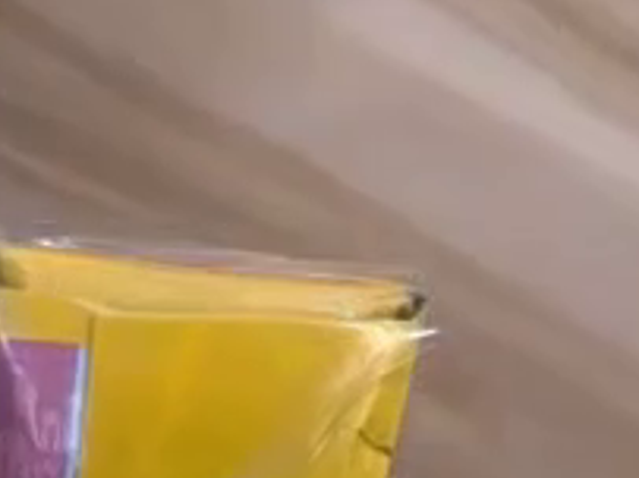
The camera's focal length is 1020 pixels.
Can you tell how far pixel 464,183 is from the camera? I need it in cm. No need to be exact. Just the number.
Answer: 28
what is distance of pixel 61,95 to the camera
I need it in cm. No need to be exact. Just the number.
Answer: 26
Does the camera see pixel 127,388 at a greater distance than pixel 303,48? Yes or no?
Answer: no
34 cm: is pixel 162,92 farther than that from the camera? Yes or no?
Answer: no
